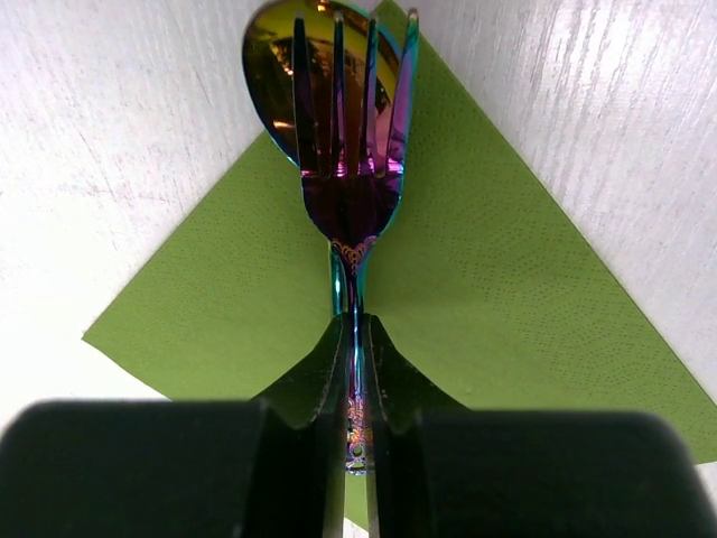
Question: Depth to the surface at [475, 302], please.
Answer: Roughly 14.9 cm.

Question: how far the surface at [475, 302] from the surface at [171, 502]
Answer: The distance is about 13.0 cm.

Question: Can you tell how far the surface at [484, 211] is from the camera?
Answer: The surface at [484, 211] sits about 12.8 cm away.

